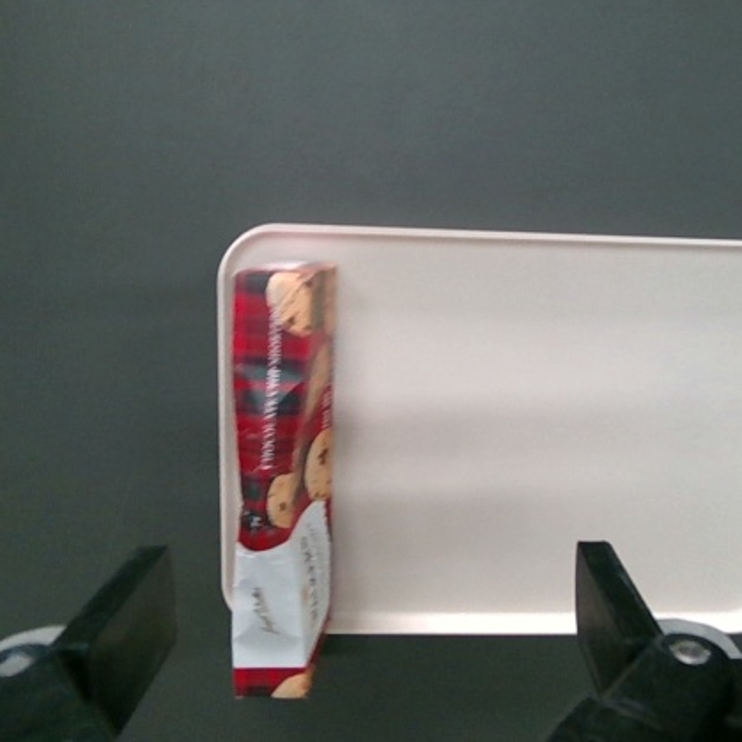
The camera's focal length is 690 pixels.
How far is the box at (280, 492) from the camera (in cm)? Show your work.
Actual size ≈ 23.1 cm
Opposite edges: (278, 694), (283, 264)
Size in pixels = √((283 - 278)² + (694 - 264)²) = 430 px
Distance = focal length × actual size / size in pixels = 690 × 23.1 / 430 = 37.1 cm
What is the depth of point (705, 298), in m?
0.425
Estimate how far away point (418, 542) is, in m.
0.438
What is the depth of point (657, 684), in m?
0.095
